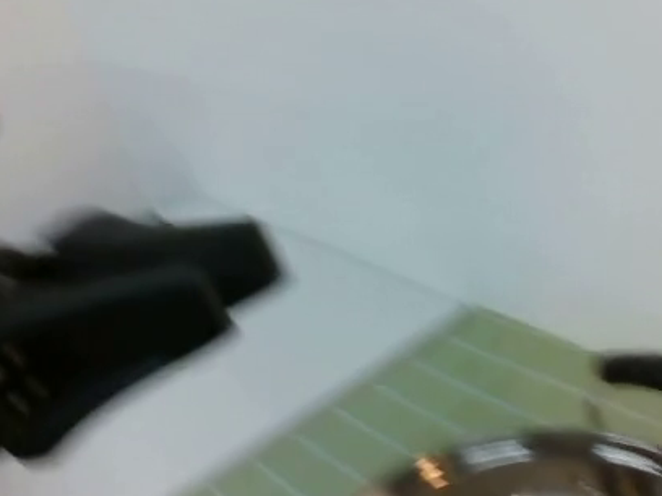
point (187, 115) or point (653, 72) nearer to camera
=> point (653, 72)
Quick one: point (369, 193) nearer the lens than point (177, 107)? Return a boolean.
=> true
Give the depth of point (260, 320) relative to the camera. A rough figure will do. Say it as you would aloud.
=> ninety-eight centimetres
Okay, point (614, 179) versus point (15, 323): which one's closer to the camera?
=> point (15, 323)
